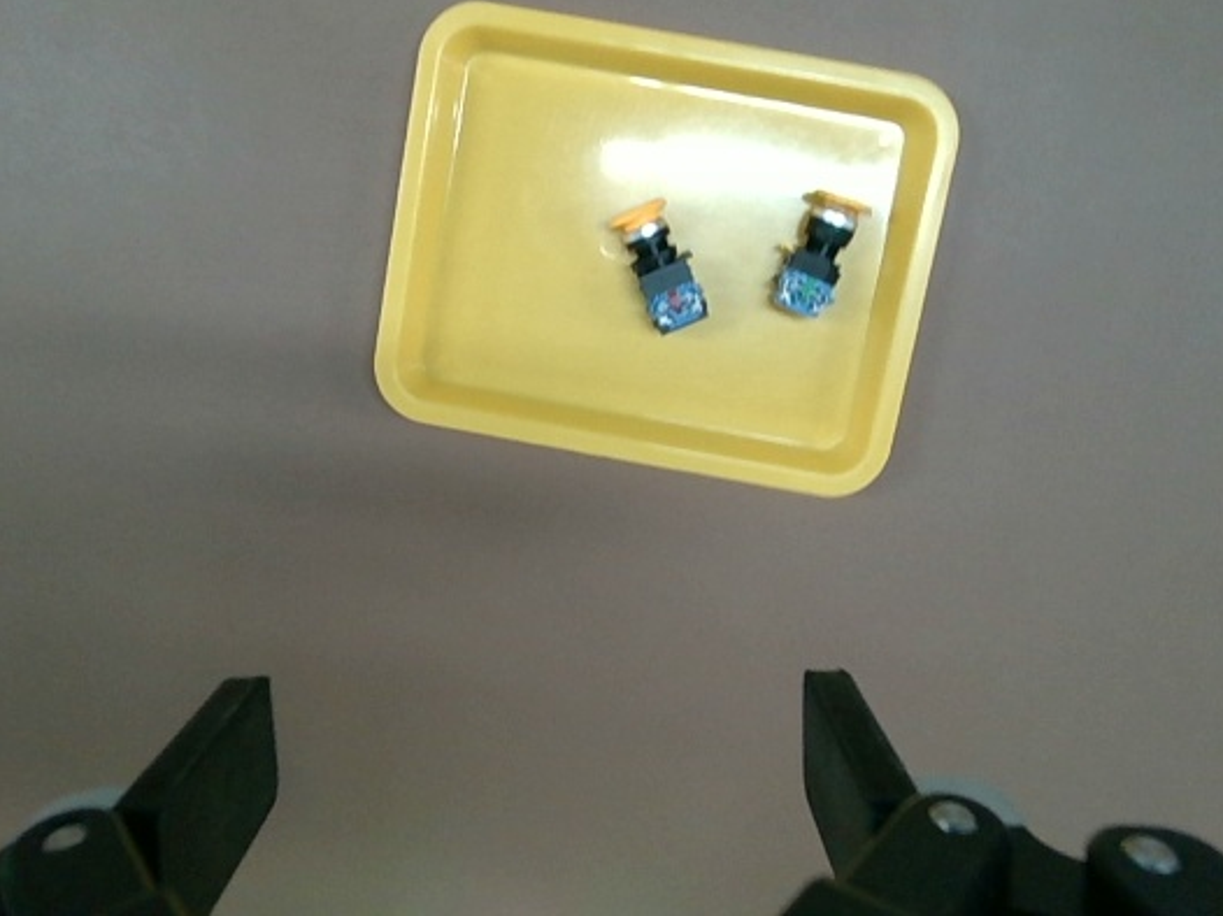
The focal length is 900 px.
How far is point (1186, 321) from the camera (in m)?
0.569
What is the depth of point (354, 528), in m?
0.619
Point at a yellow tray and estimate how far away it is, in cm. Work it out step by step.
Location: (554, 119)
Edges: (398, 202), (923, 295)
Size in pixels = √((923 - 398)² + (295 - 202)²) = 533 px
Actual size ≈ 33.1 cm
Distance from the camera = focal length · actual size / size in pixels = 900 · 33.1 / 533 = 55.9 cm
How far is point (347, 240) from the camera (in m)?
0.594
